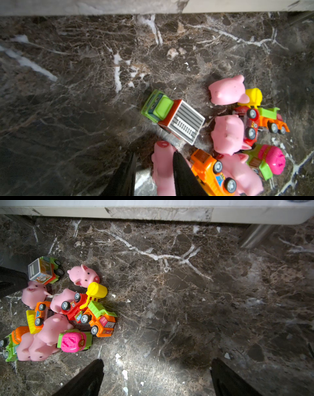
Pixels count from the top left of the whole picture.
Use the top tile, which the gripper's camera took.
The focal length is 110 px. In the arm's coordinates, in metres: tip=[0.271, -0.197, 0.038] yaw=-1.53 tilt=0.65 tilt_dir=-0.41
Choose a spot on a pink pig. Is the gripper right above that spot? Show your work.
Pink pig: pixel (163, 171)
Going straight down, the gripper lands at: (146, 147)
Offset right in the image ≈ 0.008 m
Offset up in the image ≈ -0.010 m
Image right, in the arm's axes = (cos(yaw), sin(yaw)) = (cos(-1.53), sin(-1.53)) = (0.041, -0.999)
Image up, in the arm's axes = (-sin(yaw), cos(yaw)) = (0.999, 0.041)
Move = offset right * image right + offset up * image up = 0.008 * (0.041, -0.999) + (-0.010) * (0.999, 0.041) = (-0.010, -0.008) m
New position = tip + move = (0.271, -0.197) + (-0.010, -0.008) = (0.261, -0.205) m
Distance to move = sqrt((-0.010)^2 + (-0.008)^2) = 0.013 m
Lined up (within 0.02 m)? 0.013 < 0.02, so yes
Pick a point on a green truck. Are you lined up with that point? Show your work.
Green truck: pixel (173, 117)
Going straight down, the gripper lands at: (146, 147)
Offset right in the image ≈ 0.013 m
Offset up in the image ≈ 0.032 m
Image right, in the arm's axes = (cos(yaw), sin(yaw)) = (cos(-1.53), sin(-1.53)) = (0.041, -0.999)
Image up, in the arm's axes = (-sin(yaw), cos(yaw)) = (0.999, 0.041)
Move = offset right * image right + offset up * image up = 0.013 * (0.041, -0.999) + 0.032 * (0.999, 0.041) = (0.033, -0.012) m
New position = tip + move = (0.271, -0.197) + (0.033, -0.012) = (0.304, -0.209) m
Distance to move = sqrt(0.033^2 + (-0.012)^2) = 0.035 m
Lined up (within 0.02 m)? 0.035 >= 0.02, so no
